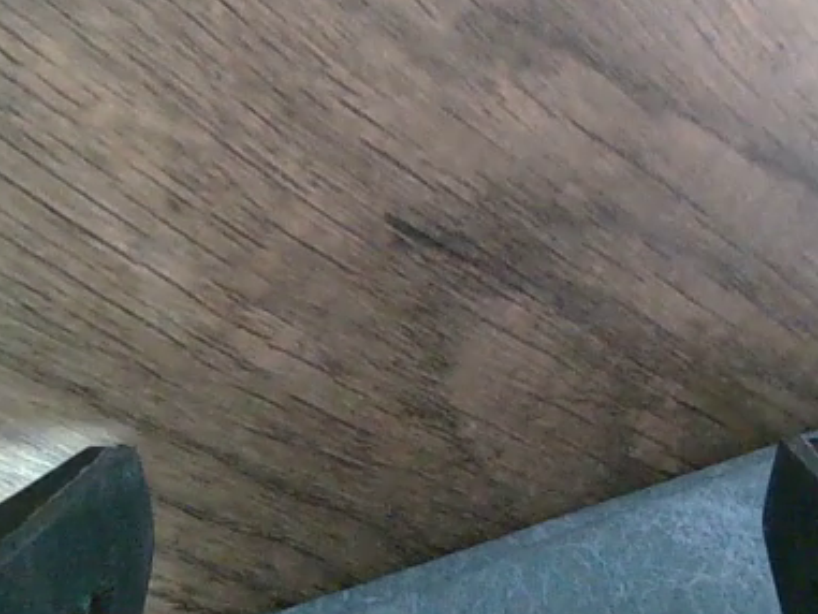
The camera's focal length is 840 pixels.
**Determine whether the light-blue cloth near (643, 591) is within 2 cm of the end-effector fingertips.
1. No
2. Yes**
1.

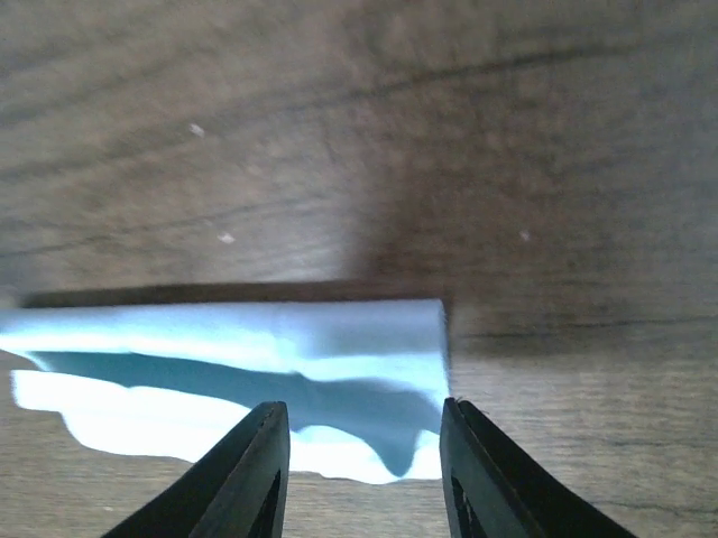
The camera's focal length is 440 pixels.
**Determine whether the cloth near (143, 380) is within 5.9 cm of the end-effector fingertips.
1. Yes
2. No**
2.

